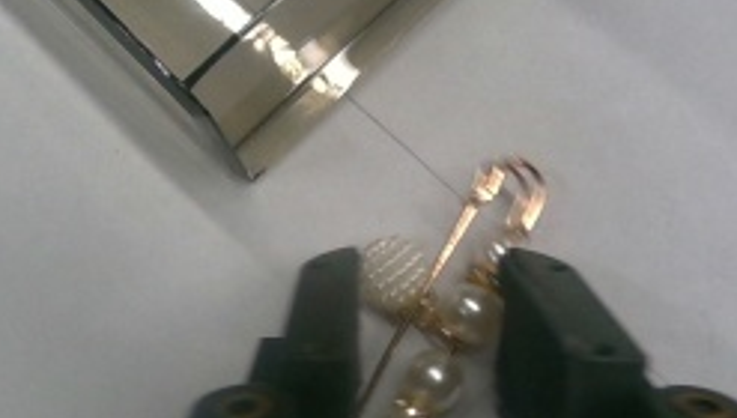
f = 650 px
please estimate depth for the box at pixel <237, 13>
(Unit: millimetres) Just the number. 128
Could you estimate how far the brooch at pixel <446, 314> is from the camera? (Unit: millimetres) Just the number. 110
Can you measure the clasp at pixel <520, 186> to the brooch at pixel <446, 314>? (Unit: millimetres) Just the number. 28
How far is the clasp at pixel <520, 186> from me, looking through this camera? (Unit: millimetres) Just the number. 118
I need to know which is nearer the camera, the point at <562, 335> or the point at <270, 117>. point at <562, 335>
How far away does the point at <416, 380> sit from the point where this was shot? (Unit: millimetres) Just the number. 107
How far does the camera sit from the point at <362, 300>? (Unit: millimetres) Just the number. 111
